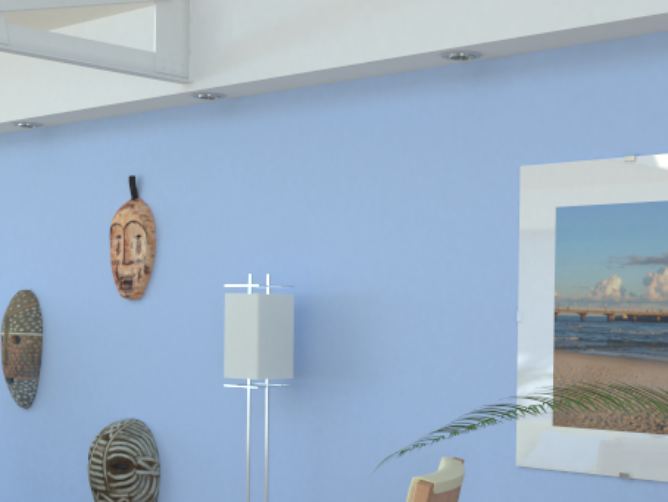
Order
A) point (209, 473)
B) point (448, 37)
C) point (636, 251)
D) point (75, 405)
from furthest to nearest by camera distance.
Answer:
point (75, 405) → point (209, 473) → point (448, 37) → point (636, 251)

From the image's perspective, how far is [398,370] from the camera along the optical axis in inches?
173

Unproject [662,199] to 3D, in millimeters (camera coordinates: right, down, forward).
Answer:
(942, -146, 3744)

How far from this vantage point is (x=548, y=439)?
13.0ft

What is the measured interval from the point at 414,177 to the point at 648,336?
1.03 metres

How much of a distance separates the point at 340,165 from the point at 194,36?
30.4 inches

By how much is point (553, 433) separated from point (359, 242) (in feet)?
3.34

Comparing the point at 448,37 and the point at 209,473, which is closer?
the point at 448,37

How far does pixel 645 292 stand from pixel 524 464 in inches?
26.6

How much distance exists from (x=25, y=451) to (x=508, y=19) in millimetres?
3192

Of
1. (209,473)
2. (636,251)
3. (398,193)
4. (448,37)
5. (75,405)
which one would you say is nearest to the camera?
(636,251)

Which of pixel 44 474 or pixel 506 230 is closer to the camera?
pixel 506 230

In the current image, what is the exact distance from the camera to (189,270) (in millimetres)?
5171

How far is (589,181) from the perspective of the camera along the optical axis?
12.8 feet

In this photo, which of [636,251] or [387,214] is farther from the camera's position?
[387,214]

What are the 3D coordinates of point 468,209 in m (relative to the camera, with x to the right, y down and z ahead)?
(0.44, -0.13, 4.23)

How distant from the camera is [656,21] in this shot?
3655 millimetres

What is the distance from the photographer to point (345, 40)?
437cm

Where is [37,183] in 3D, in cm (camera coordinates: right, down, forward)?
(-133, -30, 591)

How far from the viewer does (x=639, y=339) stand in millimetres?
3770

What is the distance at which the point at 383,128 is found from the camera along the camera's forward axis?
450 centimetres

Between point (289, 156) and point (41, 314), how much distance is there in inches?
65.8

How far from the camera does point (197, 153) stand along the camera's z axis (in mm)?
5162
